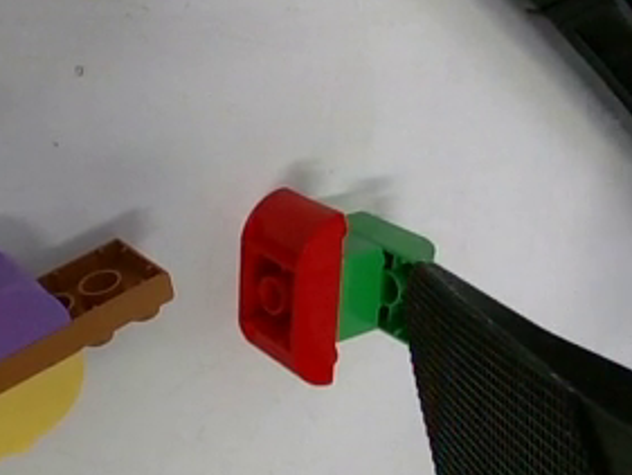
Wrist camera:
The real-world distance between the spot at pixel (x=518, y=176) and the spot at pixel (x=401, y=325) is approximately 116 millimetres.
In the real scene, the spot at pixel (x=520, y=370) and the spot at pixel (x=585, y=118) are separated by 336 millimetres, point to point.
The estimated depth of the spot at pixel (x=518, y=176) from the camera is 398 millimetres.
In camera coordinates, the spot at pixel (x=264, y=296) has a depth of 301 millimetres.
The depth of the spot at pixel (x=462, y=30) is 347 millimetres.
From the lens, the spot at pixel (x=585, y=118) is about 418 millimetres away.
